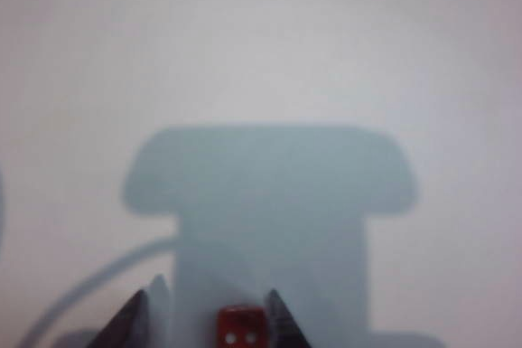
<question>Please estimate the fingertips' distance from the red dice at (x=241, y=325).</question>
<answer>I'd put it at 1.9cm.</answer>
